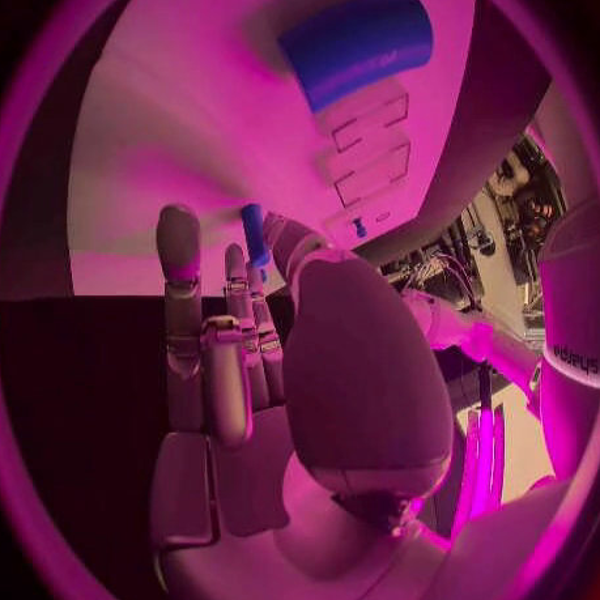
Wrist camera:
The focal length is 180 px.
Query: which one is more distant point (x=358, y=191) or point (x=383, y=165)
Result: point (x=358, y=191)
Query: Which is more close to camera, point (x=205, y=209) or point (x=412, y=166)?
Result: point (x=205, y=209)
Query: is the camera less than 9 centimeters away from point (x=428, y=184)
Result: no
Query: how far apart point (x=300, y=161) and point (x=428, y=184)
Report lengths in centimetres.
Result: 21.0
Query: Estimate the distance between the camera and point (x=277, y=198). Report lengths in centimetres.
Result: 14.6
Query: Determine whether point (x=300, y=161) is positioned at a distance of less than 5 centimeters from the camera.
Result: no
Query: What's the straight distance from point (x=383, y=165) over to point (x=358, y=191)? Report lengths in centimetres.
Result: 3.0
